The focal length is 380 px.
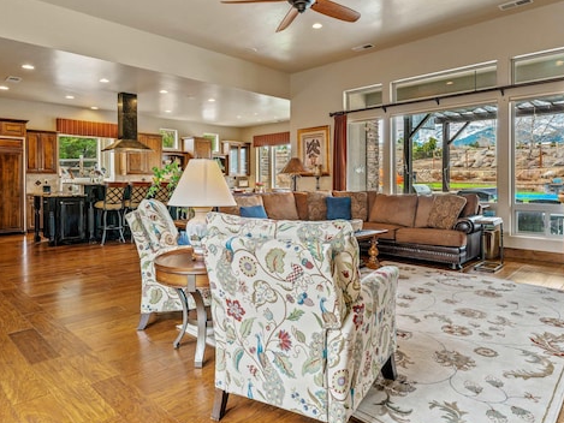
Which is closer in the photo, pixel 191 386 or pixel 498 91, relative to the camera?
pixel 191 386

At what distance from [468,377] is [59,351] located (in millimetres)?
2538

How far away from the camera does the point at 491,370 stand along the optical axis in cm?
225

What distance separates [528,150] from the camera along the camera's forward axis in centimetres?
543

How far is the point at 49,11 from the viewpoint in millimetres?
4684

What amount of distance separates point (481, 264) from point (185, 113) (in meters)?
7.73

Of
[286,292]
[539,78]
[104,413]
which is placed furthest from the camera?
[539,78]

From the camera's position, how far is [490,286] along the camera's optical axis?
4.01m

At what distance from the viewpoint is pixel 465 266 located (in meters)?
4.99

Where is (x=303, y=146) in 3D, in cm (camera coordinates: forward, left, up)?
(801, -46, 139)

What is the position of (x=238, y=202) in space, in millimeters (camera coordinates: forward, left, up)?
(5866, 660, 146)

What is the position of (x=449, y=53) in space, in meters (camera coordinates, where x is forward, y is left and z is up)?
(5.86, -2.61, 2.47)

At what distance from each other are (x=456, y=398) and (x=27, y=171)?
362 inches

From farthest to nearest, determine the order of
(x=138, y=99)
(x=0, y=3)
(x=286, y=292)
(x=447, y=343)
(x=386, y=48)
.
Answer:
1. (x=138, y=99)
2. (x=386, y=48)
3. (x=0, y=3)
4. (x=447, y=343)
5. (x=286, y=292)

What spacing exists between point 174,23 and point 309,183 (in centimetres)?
408

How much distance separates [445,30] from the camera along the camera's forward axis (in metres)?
5.74

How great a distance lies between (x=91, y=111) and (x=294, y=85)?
16.7 ft

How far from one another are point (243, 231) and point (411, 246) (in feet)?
13.3

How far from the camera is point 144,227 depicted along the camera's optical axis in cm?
292

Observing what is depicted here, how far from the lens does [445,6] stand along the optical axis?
4.86 meters

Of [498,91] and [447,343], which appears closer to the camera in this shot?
[447,343]

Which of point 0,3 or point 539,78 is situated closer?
point 0,3

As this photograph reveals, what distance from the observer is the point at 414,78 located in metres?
6.34
